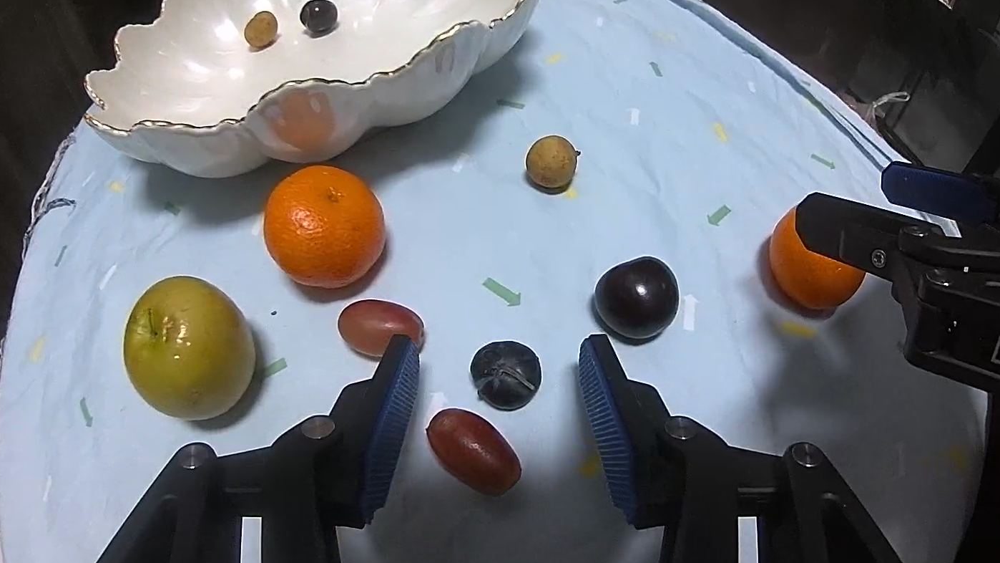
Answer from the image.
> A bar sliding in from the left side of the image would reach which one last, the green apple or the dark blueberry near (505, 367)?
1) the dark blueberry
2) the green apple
1)
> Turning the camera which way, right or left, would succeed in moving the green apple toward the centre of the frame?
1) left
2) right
1)
